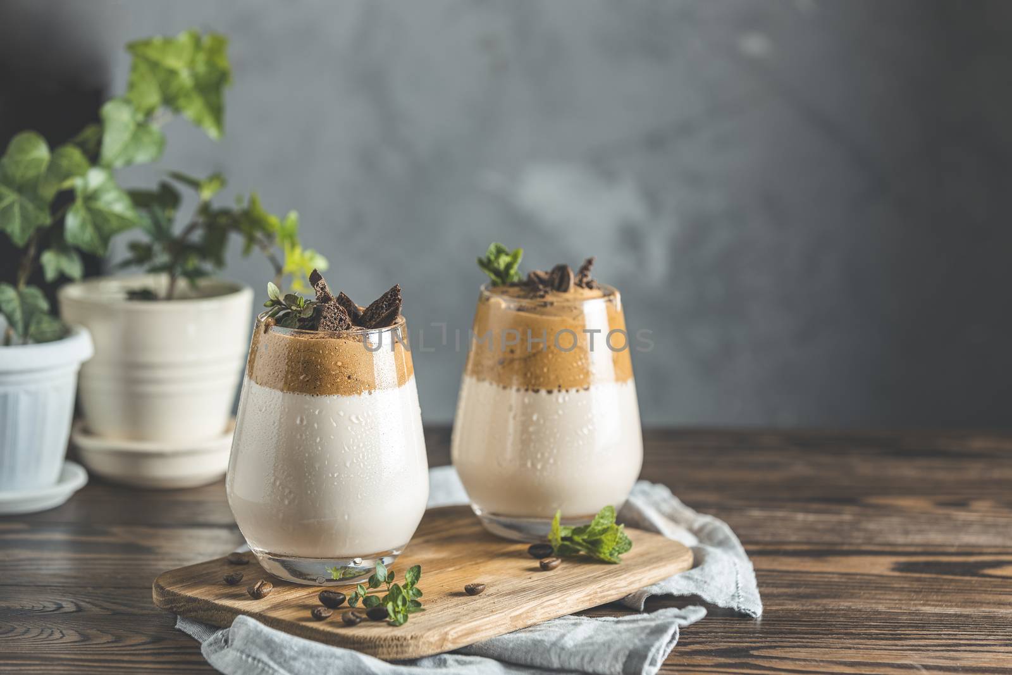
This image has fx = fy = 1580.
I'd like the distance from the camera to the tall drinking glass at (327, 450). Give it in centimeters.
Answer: ~68.0 centimeters.
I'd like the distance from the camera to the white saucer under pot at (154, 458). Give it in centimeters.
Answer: ~89.7 centimeters.
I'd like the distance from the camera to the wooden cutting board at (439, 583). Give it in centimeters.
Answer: ~71.6 centimeters.
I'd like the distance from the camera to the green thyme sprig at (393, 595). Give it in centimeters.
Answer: ~67.0 centimeters.
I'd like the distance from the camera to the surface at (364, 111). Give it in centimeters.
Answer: ~120.4 centimeters.
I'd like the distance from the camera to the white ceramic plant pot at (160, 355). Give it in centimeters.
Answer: ~89.4 centimeters.
